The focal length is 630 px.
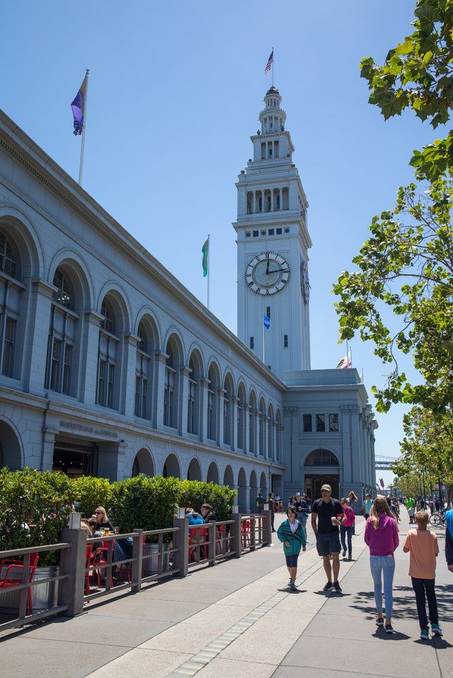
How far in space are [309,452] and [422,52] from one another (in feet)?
198

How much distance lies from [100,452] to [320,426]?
4286 centimetres

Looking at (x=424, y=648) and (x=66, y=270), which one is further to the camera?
(x=66, y=270)

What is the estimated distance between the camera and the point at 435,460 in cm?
3569

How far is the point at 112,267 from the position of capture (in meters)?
27.3

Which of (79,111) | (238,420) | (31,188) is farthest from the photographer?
(238,420)

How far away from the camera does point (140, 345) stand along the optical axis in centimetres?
3164

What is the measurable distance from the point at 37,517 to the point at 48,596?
4.06 ft

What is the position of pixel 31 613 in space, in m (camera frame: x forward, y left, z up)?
(9.23, 2.87, -4.05)

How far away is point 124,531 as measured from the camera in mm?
14516

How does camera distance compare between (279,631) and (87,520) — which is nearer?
(279,631)

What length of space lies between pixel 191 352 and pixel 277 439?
28794mm

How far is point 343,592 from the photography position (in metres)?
13.1

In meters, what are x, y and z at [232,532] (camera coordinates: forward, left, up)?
(19.28, -0.19, -5.98)

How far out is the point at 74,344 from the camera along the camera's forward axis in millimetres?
24641

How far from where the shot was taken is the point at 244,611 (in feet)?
35.1

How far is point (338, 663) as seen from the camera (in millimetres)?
7590

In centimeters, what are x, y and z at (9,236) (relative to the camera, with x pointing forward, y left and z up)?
(2120, 737, 346)

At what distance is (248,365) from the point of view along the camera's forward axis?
51.9 m

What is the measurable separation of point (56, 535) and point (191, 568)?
6440mm

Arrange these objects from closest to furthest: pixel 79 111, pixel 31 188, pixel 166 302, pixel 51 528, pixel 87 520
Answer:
pixel 51 528, pixel 87 520, pixel 31 188, pixel 79 111, pixel 166 302

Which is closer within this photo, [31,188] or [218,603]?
[218,603]

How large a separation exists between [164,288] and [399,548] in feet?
57.2
